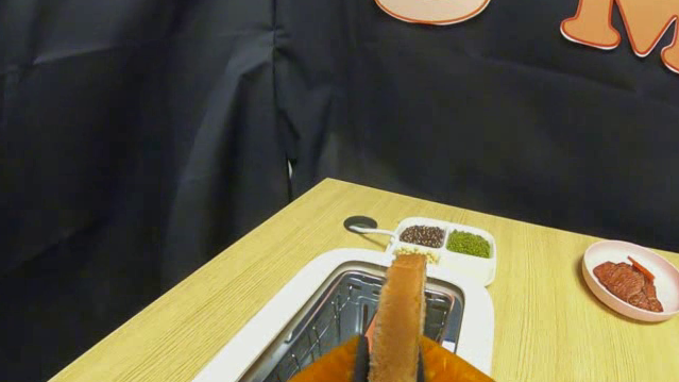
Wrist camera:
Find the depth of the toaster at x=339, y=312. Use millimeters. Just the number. 213
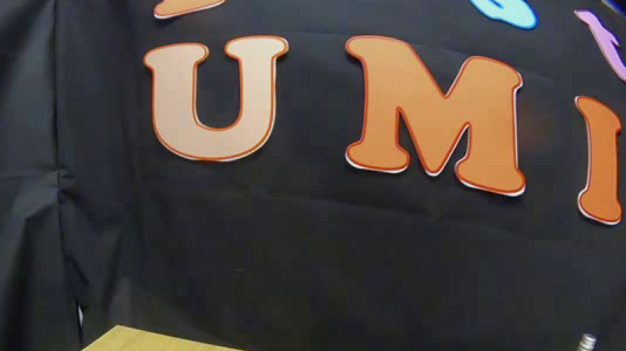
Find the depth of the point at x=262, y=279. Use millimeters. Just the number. 776
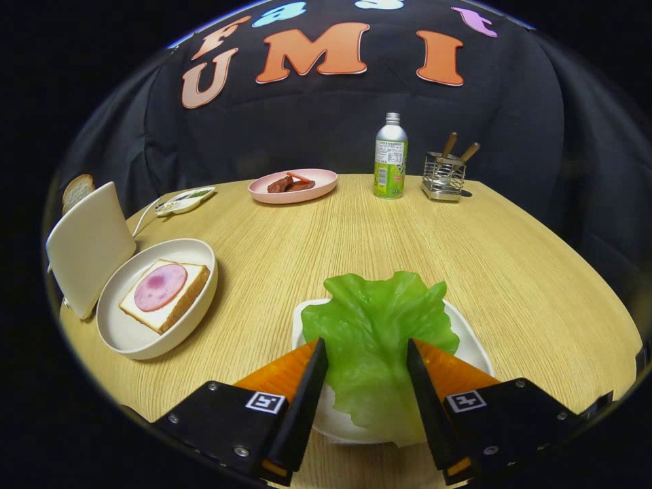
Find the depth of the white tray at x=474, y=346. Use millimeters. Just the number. 115
